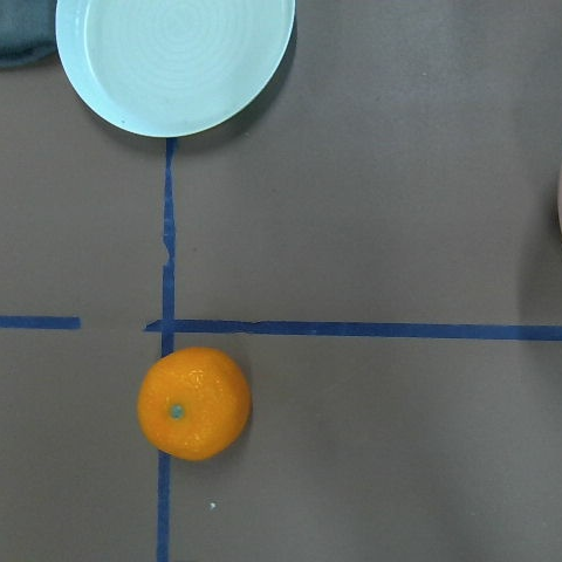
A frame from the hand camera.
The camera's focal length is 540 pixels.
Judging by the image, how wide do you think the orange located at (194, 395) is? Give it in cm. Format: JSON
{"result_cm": 7.5}
